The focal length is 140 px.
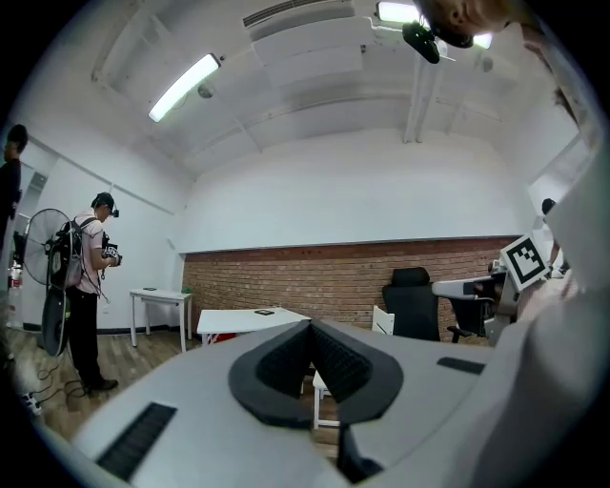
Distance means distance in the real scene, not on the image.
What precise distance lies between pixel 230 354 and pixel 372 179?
1750 mm

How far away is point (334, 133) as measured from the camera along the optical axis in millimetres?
1748

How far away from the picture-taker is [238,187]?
1982 mm

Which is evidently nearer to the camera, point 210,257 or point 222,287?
point 222,287

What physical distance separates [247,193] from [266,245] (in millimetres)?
892

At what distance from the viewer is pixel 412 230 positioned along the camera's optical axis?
119.2cm

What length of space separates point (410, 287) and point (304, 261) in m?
1.077

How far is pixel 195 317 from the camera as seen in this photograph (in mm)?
1831

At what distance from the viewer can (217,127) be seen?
1.642 metres

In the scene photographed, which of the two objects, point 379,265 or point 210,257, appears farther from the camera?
point 210,257

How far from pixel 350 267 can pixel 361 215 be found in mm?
536

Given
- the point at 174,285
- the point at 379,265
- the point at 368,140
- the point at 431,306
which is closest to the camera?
the point at 431,306

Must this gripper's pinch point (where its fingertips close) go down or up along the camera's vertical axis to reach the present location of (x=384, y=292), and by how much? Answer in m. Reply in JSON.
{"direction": "down", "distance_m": 0.364}

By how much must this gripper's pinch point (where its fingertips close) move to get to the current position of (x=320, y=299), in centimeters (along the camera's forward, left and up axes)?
(131.3, -13.9, -50.7)

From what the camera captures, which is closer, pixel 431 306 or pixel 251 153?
pixel 431 306

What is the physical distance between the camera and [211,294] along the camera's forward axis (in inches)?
72.68

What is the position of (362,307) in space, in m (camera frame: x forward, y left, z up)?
(1.290, -0.550, -0.606)

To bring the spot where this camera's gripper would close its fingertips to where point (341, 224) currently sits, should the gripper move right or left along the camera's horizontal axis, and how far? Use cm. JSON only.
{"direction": "right", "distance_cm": 34.6}

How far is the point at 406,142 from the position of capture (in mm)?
1412

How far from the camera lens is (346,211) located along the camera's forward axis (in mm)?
1425

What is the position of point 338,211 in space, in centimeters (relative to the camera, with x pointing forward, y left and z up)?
(144.8, -33.6, 36.0)

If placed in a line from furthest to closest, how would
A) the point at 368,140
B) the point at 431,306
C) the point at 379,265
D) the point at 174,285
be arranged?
the point at 174,285 > the point at 368,140 > the point at 379,265 > the point at 431,306

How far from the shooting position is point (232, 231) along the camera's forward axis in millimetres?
1802

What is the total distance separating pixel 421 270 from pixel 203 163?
3.749m

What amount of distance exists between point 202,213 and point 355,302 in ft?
8.635

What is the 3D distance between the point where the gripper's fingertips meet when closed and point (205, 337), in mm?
989

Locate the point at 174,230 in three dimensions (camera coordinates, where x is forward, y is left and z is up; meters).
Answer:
(2.137, 2.478, 0.292)
